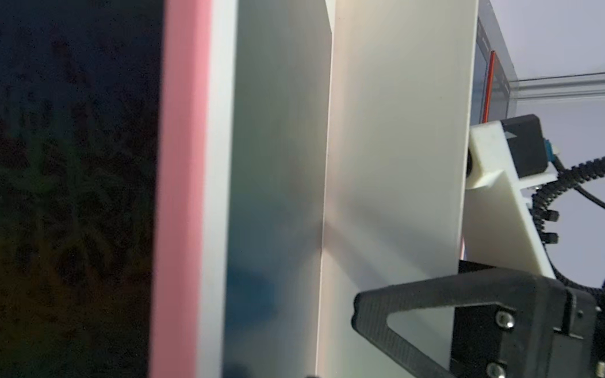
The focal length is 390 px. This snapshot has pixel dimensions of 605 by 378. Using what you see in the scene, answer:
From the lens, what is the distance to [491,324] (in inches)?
6.53

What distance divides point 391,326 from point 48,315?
0.128 m

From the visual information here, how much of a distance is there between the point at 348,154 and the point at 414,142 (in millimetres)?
29

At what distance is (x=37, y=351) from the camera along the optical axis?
114 millimetres

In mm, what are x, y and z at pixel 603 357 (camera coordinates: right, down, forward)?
(135, 72, 205)

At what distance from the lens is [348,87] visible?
19.2cm

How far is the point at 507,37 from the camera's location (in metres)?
0.710

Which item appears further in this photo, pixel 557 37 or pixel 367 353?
pixel 557 37

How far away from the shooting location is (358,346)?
0.607 ft

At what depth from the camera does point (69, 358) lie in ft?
0.400

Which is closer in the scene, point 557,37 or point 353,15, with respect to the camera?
point 353,15

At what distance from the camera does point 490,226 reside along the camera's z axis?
7.75 inches

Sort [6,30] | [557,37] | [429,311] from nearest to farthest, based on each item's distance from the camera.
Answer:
[6,30]
[429,311]
[557,37]

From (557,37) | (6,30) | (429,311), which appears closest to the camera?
(6,30)

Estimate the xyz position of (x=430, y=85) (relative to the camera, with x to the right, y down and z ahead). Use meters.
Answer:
(0.055, -0.043, 0.183)

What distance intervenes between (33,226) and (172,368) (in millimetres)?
94

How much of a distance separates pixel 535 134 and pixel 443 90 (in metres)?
0.067

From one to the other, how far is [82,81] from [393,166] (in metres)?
0.135

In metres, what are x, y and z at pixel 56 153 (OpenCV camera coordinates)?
(-0.080, -0.011, 0.115)

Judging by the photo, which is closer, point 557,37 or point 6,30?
point 6,30

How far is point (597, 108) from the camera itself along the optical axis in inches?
32.30

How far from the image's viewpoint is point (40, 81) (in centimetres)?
10.9
